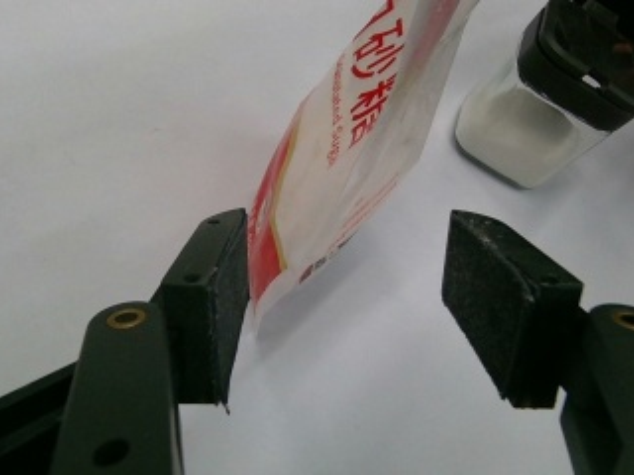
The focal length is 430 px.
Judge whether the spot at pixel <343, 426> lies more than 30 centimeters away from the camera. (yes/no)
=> no
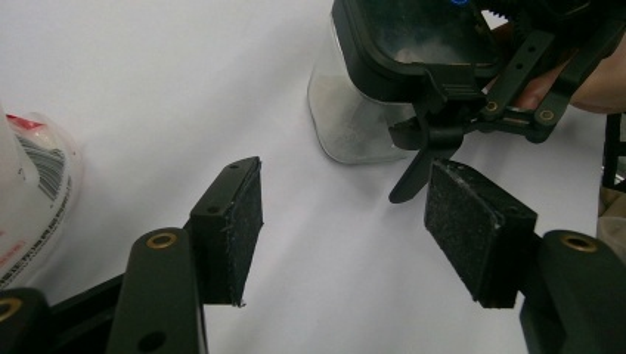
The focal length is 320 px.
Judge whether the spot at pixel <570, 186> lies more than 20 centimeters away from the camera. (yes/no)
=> yes
